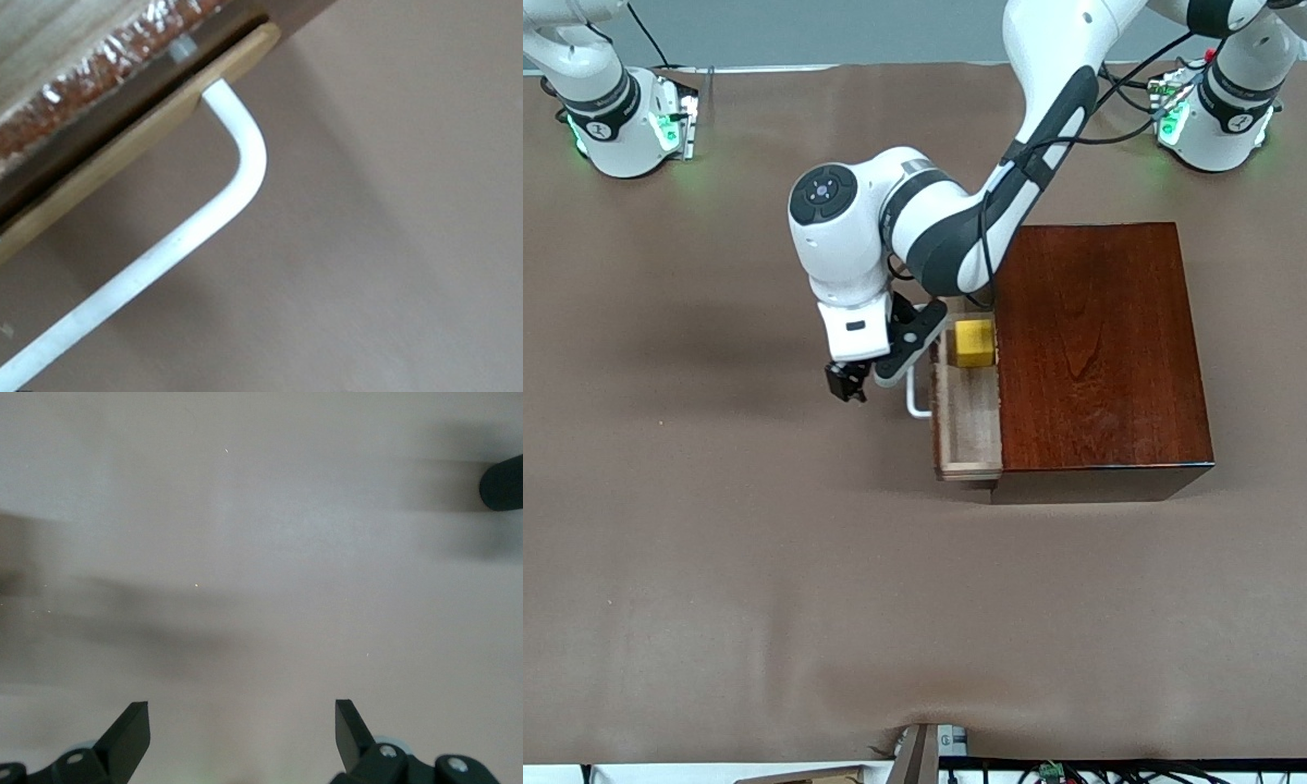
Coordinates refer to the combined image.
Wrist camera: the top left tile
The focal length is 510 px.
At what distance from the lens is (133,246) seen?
27.6 centimetres

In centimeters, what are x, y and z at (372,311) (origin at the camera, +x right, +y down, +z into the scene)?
(6.3, 6.7, 29.1)

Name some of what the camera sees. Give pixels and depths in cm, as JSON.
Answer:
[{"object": "handle", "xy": [119, 283], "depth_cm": 12.4}]

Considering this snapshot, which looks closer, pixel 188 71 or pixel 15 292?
pixel 188 71

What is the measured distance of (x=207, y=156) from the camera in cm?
28.7

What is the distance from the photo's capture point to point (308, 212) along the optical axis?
0.292m

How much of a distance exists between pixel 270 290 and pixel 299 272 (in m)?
0.019

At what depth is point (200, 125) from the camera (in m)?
0.287

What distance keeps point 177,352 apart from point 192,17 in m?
0.208

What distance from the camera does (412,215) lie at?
0.984 feet

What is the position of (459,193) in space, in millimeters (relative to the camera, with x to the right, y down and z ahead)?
(114, -1, 305)

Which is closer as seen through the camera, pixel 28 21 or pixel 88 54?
pixel 88 54

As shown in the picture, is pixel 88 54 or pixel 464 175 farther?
pixel 464 175

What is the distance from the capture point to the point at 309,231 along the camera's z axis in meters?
0.291

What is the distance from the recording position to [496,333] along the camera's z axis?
0.301 metres

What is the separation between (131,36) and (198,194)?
17.7cm

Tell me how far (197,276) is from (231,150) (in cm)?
7.4

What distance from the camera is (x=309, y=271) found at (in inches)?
11.36
